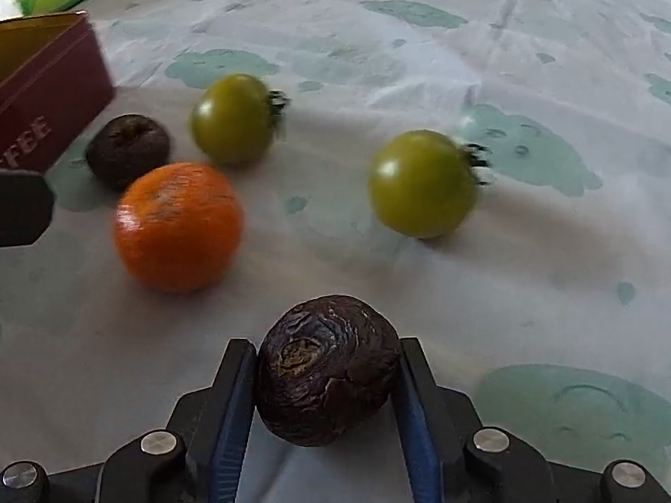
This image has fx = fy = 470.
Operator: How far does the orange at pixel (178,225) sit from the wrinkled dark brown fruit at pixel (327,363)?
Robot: My estimate is 6.0 cm.
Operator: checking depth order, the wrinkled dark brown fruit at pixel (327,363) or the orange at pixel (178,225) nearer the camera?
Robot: The wrinkled dark brown fruit is in front.
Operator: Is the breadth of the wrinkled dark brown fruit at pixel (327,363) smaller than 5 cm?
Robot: yes
